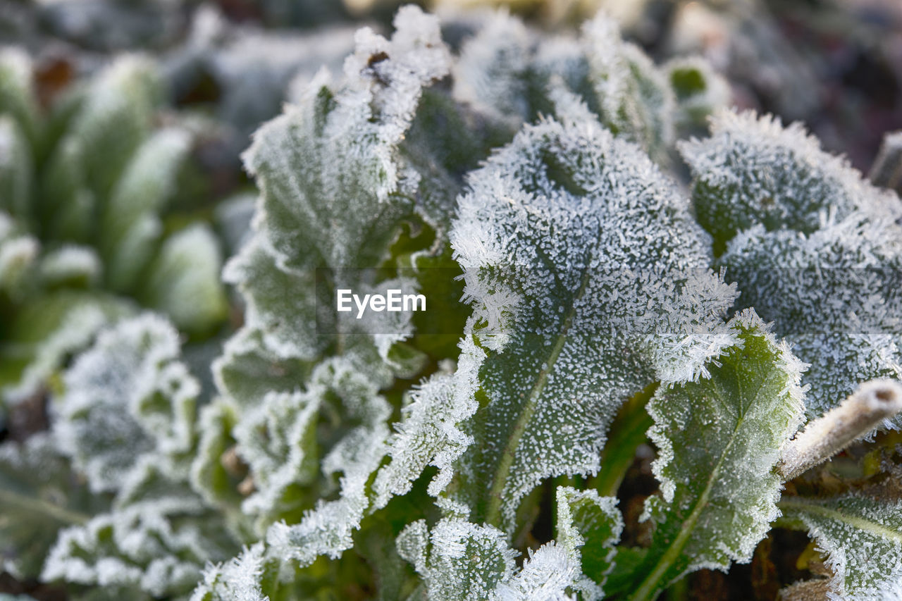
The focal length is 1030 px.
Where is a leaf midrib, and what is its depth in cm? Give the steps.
Pixel: (528, 410)
Edge pixels: (485, 520), (588, 269)
Apparent size = √((588 - 485)² + (520 - 269)²) = 271 px
True size ≈ 6.5 cm
Depth = focal length · true size / apparent size = 1030 · 6.5 / 271 = 24.7 cm
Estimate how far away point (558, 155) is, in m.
0.252
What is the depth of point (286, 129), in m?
0.272
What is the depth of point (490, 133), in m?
0.287
